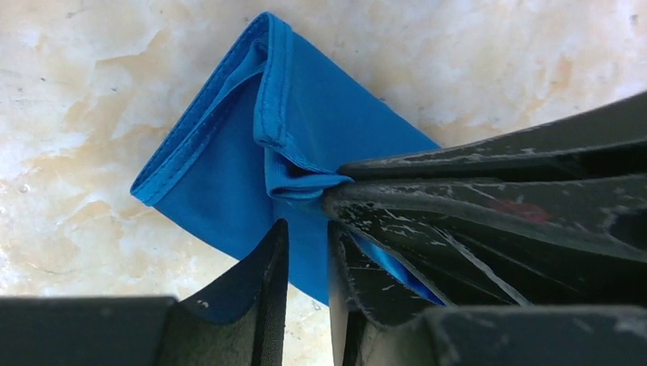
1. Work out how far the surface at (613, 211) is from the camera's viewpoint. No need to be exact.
About 7 cm.
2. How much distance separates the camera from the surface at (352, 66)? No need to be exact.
About 18 cm.
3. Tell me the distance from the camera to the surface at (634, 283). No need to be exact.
About 9 cm.
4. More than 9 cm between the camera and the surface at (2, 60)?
Yes.
